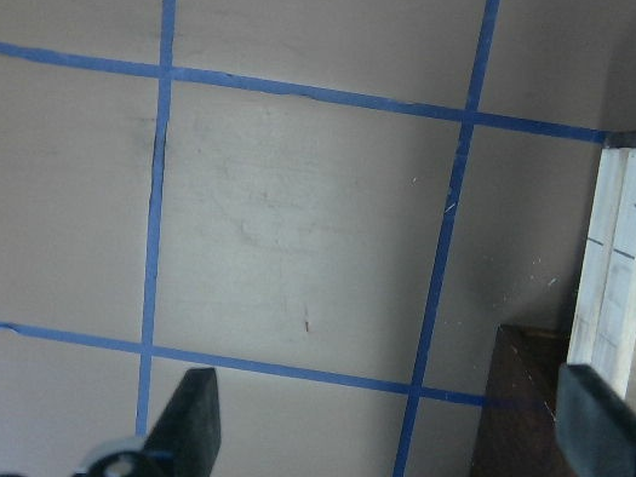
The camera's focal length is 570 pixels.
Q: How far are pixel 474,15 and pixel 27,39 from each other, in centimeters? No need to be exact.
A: Around 34 cm.
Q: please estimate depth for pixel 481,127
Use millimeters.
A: It's about 434 mm away.
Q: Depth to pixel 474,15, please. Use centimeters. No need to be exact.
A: Approximately 42 cm.
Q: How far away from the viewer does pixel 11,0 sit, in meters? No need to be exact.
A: I'd say 0.44 m.
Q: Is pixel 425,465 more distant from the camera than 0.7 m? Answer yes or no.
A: No
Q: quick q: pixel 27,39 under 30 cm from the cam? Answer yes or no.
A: No
